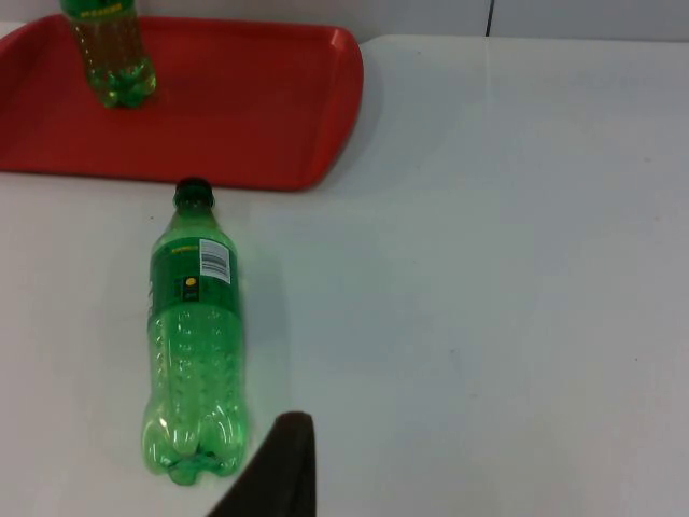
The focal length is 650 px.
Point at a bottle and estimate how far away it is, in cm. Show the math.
Pixel: (195, 433)
Endpoints: (148, 331), (241, 331)
Apparent size = 241 - 148 = 93 px
Physical size: about 6.0 cm
Distance = focal length * physical size / apparent size = 650 * 6.0 / 93 = 41.9 cm
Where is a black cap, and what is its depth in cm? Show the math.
Pixel: (192, 189)
Endpoints: (176, 191), (212, 193)
Apparent size = sqrt((212 - 176)^2 + (193 - 191)^2) = 36 px
Physical size: about 2.8 cm
Distance = focal length * physical size / apparent size = 650 * 2.8 / 36 = 50.6 cm
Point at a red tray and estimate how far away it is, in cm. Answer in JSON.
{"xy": [252, 108], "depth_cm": 64.9}
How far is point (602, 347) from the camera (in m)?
0.466
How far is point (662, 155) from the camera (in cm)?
59.7
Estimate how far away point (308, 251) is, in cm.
53.1
